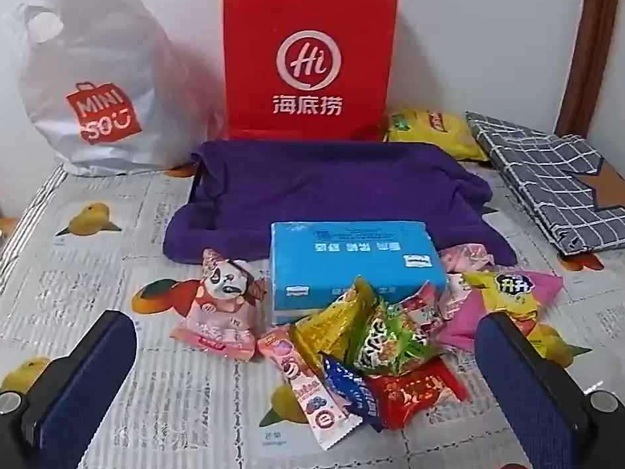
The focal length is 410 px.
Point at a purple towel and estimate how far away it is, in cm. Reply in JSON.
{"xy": [252, 185], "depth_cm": 53.5}
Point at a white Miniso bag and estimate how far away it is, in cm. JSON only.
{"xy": [104, 86], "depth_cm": 45.5}
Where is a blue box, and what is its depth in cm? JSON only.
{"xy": [314, 260], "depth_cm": 34.9}
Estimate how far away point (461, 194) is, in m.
0.490
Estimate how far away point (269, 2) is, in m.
0.471
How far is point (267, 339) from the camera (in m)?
0.329
